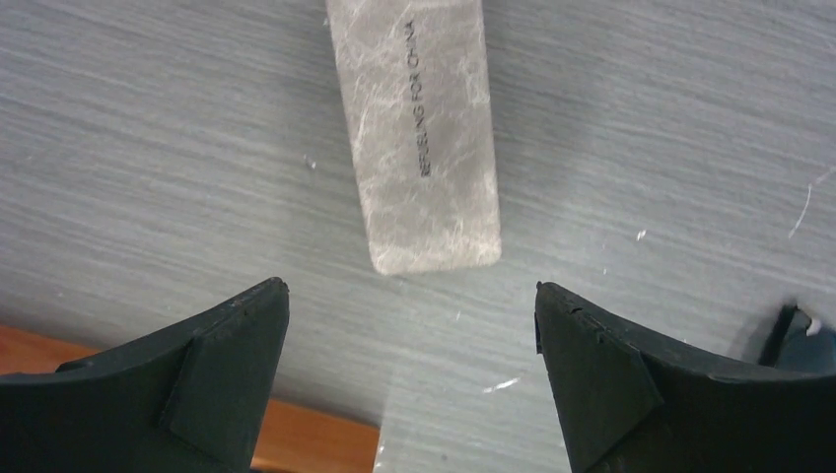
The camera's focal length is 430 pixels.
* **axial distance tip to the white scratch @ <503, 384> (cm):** 1.9
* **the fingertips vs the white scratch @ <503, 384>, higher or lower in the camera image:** higher
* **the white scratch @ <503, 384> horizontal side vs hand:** right
